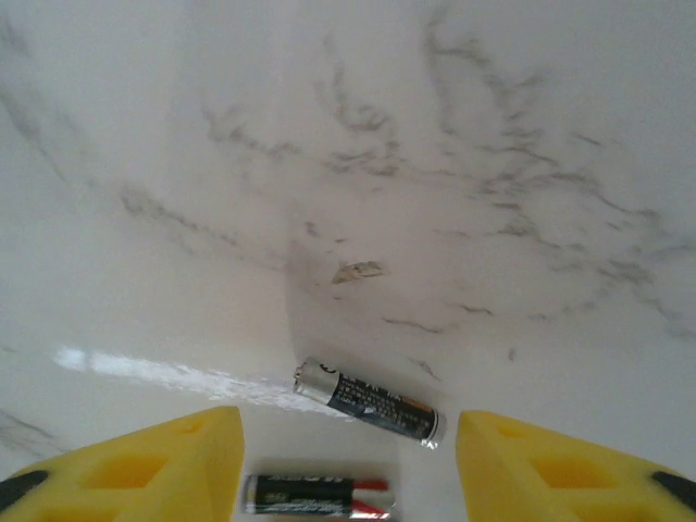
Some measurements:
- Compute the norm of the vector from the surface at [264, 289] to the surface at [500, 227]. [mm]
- 63 millimetres.
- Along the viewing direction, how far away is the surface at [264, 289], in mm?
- 113 millimetres.
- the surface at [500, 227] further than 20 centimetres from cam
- Nope.
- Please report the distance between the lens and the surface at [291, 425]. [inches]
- 4.8 inches.
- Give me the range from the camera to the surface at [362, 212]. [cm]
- 10.8 centimetres.
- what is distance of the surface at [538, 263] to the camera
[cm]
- 11.3 centimetres.
